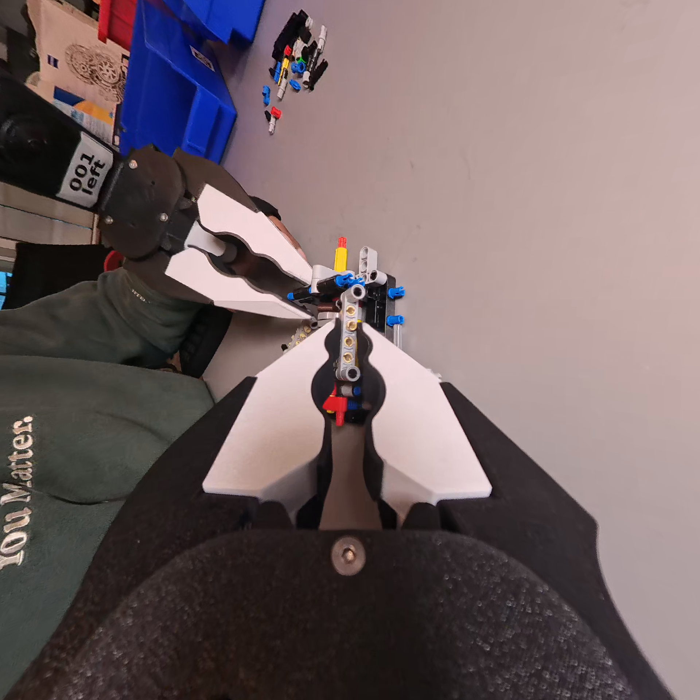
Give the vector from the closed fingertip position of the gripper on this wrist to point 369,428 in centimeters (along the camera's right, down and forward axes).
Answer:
(0.5, 3.5, -7.5)

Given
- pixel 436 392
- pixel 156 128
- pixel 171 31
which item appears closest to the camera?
pixel 436 392

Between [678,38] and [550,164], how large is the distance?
4.3 cm

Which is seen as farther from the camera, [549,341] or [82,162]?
[82,162]

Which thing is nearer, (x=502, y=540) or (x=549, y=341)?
(x=502, y=540)

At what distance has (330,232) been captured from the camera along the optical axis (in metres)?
0.22

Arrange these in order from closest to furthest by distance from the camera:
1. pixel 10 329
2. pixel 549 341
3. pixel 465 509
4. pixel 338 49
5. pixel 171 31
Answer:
pixel 465 509
pixel 549 341
pixel 338 49
pixel 10 329
pixel 171 31

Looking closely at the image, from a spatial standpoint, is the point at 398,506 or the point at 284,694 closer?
the point at 284,694

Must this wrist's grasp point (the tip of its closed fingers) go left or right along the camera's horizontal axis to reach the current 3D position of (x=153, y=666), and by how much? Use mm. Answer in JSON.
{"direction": "left", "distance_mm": 26}

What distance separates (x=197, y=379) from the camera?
40.8cm

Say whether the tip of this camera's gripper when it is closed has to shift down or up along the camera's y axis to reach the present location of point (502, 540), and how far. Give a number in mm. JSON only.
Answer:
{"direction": "down", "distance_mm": 50}

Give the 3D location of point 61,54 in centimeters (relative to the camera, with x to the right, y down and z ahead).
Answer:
(-77.8, -79.9, 79.3)

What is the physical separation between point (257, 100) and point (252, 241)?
275mm

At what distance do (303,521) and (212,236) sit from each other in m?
0.22

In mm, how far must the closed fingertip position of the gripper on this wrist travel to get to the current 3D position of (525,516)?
111

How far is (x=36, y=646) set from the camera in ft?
0.60

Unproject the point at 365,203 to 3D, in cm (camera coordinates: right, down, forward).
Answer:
(1.1, -9.8, 19.7)

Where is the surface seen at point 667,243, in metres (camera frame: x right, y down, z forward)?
(0.101, -0.034, 0.094)

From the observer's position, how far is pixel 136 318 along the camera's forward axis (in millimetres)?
376

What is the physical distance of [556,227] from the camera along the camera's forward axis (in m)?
0.12

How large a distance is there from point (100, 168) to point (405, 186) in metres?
0.19

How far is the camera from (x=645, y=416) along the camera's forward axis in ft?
0.31

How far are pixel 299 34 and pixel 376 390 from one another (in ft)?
1.18

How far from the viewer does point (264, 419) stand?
0.263 feet

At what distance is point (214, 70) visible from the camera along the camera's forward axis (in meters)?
0.43

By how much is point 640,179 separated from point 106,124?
1265 mm

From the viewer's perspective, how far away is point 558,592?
49 mm
